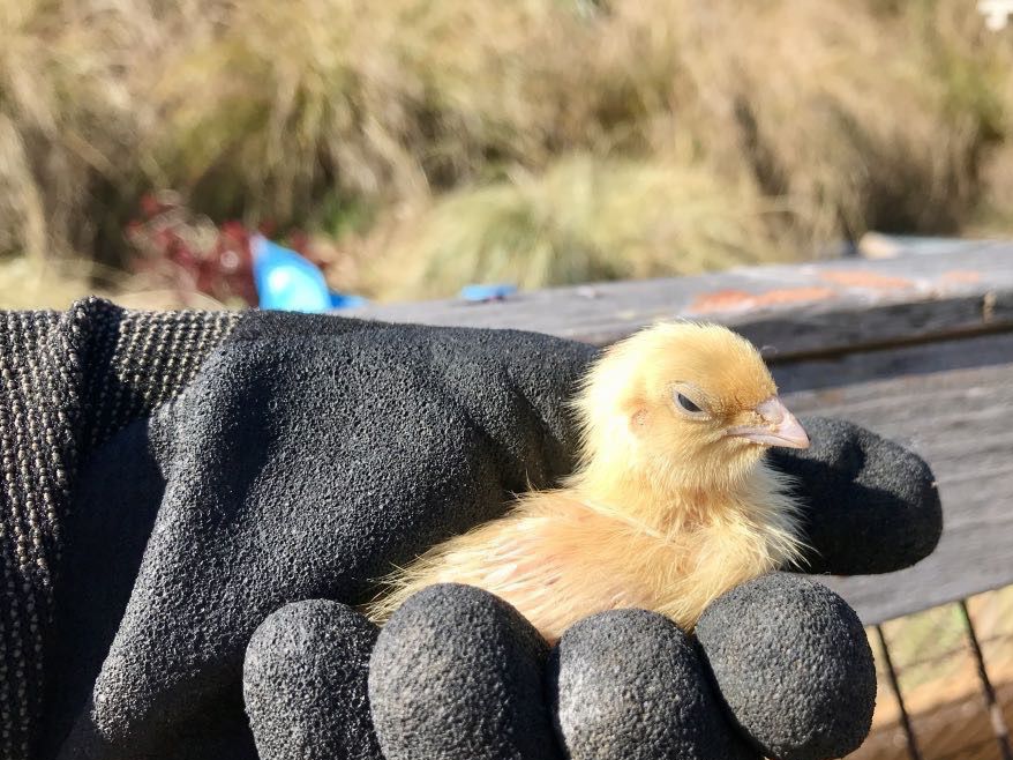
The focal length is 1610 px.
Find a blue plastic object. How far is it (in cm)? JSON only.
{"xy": [292, 281], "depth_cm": 194.4}
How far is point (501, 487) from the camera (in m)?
1.062
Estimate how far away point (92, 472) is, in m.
0.984
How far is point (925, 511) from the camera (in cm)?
108.3
